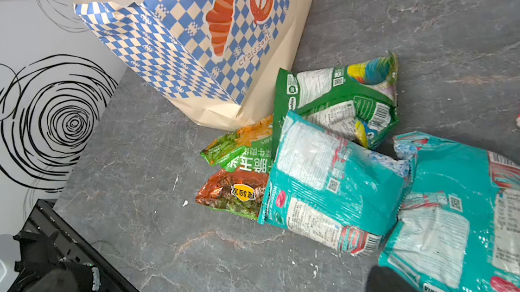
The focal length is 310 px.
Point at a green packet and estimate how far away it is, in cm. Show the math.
Pixel: (345, 99)
Edge pixels: (275, 101), (395, 101)
Span in pixels = 395 - 275 = 120 px
True span: about 14.3 cm
Depth = focal length * true span / span in pixels = 310 * 14.3 / 120 = 36.9 cm
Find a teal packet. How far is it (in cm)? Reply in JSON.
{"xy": [475, 243], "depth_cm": 25.8}
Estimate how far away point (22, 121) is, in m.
0.701
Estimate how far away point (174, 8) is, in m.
0.287
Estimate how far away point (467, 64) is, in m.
0.353
